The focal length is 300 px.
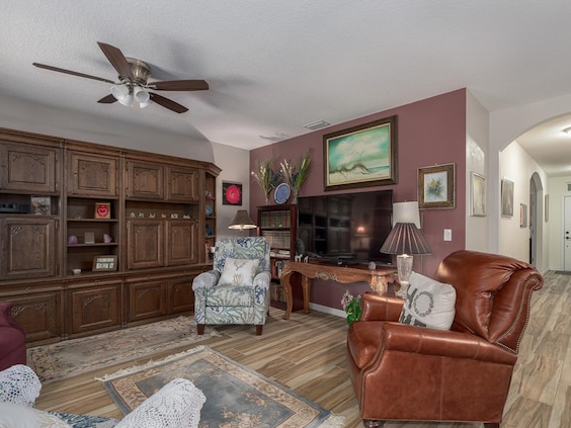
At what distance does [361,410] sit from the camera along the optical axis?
1.66 meters

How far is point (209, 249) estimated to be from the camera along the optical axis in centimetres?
474

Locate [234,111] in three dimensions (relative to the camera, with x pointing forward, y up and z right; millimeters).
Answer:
(3705, 1245, -616)

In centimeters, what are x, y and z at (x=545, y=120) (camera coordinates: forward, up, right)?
(322, 103, 286)

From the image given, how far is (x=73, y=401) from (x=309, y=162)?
362 cm

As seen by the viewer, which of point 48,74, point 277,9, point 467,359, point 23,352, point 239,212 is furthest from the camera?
point 239,212

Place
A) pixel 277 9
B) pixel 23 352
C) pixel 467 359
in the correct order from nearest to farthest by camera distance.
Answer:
1. pixel 467 359
2. pixel 277 9
3. pixel 23 352

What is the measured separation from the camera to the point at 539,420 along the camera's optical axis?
1.82 m

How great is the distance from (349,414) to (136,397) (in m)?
1.47

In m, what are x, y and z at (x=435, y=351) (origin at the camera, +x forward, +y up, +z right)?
(1.58, -0.74, 0.81)

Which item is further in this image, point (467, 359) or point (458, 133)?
point (458, 133)

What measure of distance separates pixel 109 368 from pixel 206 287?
1.08 m

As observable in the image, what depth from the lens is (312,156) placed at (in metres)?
4.49

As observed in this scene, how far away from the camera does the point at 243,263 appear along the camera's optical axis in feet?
12.0

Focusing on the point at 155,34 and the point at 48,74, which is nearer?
the point at 155,34

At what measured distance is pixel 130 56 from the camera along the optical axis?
2.45 m

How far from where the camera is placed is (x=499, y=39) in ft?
7.08

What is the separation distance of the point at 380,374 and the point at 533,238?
23.3 ft

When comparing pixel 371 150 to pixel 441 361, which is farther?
pixel 371 150

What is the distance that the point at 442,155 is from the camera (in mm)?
3148

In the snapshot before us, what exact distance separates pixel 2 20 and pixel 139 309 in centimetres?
296

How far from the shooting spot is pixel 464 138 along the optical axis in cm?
299

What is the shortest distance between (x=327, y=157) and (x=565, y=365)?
329 cm
